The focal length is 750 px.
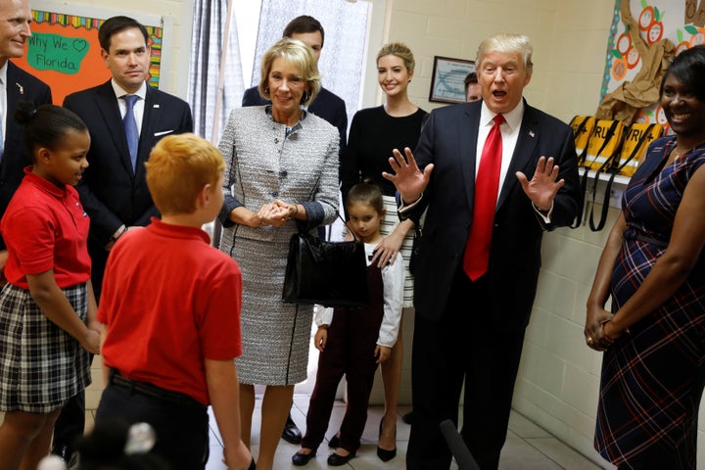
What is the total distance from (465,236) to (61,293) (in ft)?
4.46

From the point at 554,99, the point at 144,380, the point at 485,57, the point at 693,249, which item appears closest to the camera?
the point at 144,380

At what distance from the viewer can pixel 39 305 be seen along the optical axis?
7.64ft

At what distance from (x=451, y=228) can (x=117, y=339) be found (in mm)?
1310

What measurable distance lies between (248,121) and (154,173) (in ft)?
3.55

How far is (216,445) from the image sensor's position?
342cm

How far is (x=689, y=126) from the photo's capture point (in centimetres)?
229

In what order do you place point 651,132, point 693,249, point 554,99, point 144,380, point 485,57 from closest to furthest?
point 144,380 < point 693,249 < point 485,57 < point 651,132 < point 554,99

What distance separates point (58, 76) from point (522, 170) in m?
2.12

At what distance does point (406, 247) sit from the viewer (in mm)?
3514

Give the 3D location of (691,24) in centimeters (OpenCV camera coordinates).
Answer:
(148, -92, 329)

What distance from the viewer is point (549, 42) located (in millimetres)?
4266

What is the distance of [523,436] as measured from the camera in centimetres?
395

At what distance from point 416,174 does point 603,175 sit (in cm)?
132

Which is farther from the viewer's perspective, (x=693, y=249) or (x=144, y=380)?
(x=693, y=249)

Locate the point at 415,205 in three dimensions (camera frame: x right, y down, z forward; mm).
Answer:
(228, -108, 2715)

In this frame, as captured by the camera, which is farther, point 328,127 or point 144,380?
point 328,127

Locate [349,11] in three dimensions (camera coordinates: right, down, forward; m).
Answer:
(-0.02, -1.26, 4.25)

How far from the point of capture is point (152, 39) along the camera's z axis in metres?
3.49

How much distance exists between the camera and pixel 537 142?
269 cm

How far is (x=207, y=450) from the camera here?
193 cm

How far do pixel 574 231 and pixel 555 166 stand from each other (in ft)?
5.09

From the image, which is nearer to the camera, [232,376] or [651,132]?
[232,376]
